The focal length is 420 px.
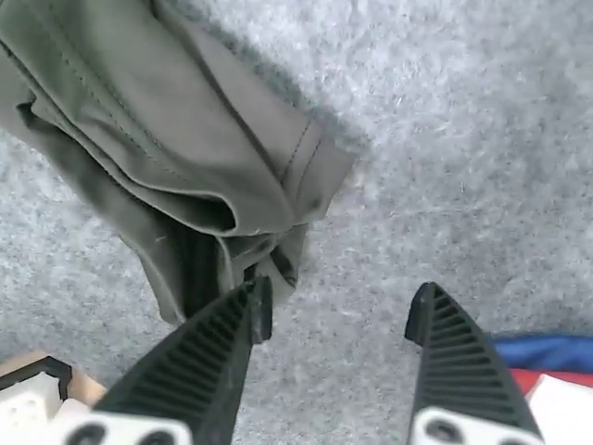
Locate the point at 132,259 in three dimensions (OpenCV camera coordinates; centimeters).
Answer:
(-8.5, 1.8, 20.6)

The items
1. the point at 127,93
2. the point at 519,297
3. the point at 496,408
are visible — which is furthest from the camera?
the point at 519,297

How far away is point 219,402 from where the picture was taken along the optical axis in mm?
86

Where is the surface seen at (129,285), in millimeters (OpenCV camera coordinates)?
(-89, 31, 211)

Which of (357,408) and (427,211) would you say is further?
(357,408)

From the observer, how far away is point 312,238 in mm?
209

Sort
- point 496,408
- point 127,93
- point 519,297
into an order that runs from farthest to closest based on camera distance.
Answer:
point 519,297, point 127,93, point 496,408

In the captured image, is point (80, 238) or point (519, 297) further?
point (519, 297)

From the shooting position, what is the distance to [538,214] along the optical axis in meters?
0.213

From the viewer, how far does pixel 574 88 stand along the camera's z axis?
0.192m

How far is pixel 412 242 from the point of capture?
214mm

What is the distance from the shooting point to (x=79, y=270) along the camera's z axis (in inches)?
8.13

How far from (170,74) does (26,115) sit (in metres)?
0.060

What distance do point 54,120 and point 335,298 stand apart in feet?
0.499

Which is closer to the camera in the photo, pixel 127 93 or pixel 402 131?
pixel 127 93

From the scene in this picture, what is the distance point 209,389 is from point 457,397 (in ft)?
0.164

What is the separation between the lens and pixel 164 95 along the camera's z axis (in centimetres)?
16.1

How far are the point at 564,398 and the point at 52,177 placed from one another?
9.77 inches

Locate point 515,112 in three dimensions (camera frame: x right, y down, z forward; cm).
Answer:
(9.7, -5.1, 19.4)

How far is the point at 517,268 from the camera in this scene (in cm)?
22.4

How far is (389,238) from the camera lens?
0.212 meters

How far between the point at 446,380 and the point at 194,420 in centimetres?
5.1
